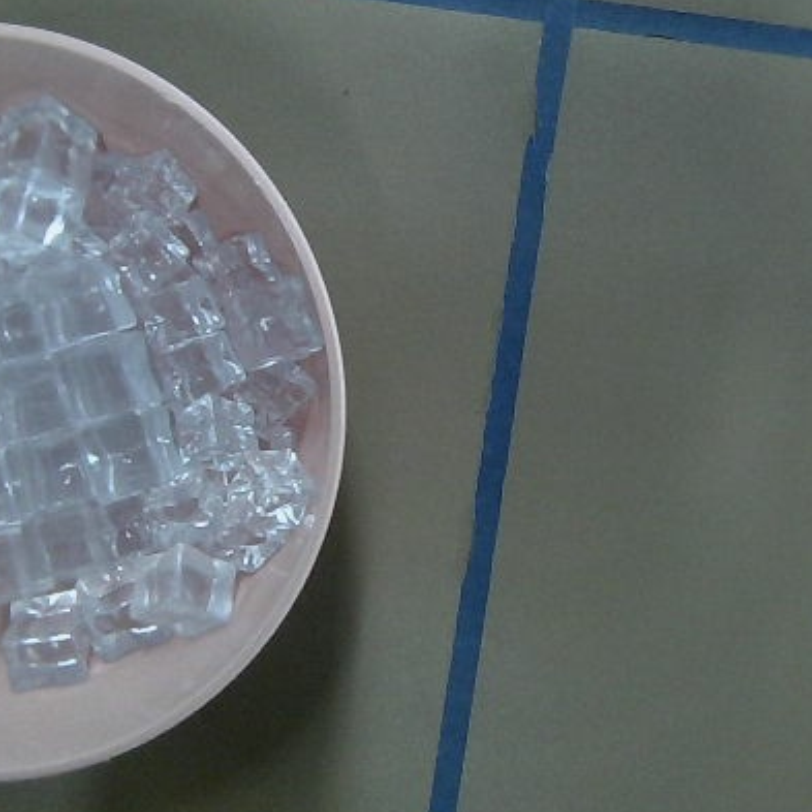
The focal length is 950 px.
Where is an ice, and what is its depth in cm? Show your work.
Location: (46, 641)
Edge pixels: (36, 598), (53, 685)
Apparent span = sqrt((53 - 36)**2 + (685 - 598)**2) = 89 px
Real span ~ 2.8 cm
Distance from the camera = focal length * real span / apparent span = 950 * 2.8 / 89 = 29.9 cm
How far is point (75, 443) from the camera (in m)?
0.293
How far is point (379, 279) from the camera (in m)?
0.345
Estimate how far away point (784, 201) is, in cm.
34.1
